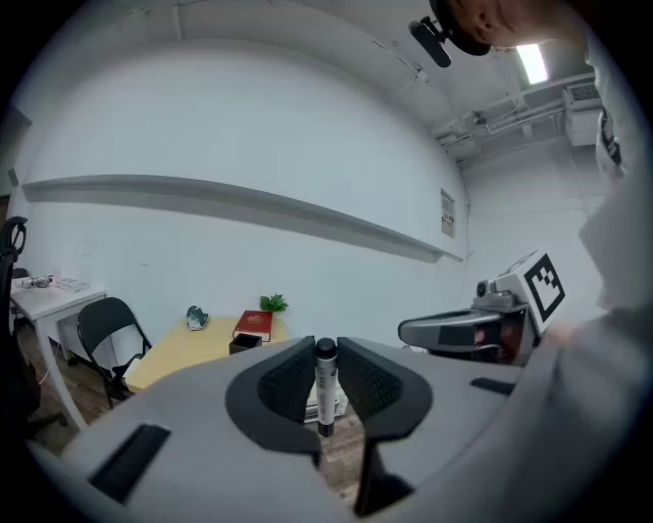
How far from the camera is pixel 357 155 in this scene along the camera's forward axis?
1.03m

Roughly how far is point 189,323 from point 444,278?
2518 mm

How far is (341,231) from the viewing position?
1.16 m

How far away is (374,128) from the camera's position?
43.61 inches

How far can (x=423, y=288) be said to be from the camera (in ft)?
5.44

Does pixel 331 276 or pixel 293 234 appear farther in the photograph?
pixel 331 276

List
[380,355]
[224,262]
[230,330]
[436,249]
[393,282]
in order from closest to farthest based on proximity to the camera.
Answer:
[380,355], [230,330], [224,262], [393,282], [436,249]

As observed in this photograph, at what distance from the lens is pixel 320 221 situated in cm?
108.2

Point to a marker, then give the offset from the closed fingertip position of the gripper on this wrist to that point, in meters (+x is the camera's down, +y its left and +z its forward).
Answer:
(324, 388), offset (0.056, 0.010, 0.001)

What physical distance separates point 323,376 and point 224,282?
95.5 centimetres

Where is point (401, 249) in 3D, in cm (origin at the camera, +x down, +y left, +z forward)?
(-11.8, -74.5, 145.1)

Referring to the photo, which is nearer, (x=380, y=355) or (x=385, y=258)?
(x=380, y=355)

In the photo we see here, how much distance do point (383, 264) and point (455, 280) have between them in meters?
1.48

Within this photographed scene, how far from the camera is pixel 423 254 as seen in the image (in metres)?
1.63

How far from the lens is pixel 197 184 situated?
0.66 m

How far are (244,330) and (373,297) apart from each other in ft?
3.45

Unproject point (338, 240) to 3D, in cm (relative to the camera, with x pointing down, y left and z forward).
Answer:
(-15.8, -8.4, 114.7)

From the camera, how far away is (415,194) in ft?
4.36
